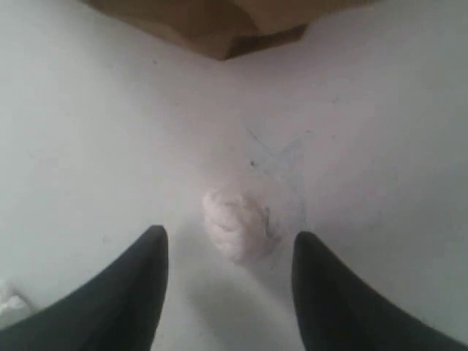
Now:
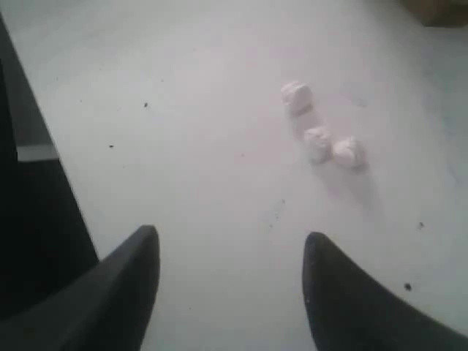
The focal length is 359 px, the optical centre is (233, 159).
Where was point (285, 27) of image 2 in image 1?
out of view
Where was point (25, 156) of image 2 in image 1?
out of view
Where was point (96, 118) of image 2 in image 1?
out of view
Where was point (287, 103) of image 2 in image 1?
out of view
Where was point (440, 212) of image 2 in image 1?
out of view
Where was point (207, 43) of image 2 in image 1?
out of view
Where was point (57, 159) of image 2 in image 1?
out of view
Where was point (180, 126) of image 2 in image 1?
out of view
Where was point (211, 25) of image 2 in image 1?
out of view
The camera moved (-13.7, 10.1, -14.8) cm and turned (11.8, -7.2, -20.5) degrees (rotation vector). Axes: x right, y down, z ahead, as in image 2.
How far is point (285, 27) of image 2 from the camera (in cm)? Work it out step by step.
In image 1: out of view, so can't triangulate
Estimated depth ≈ 29.6 cm
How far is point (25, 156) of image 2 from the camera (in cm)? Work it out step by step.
In image 1: out of view, so can't triangulate
Estimated depth ≈ 28.5 cm
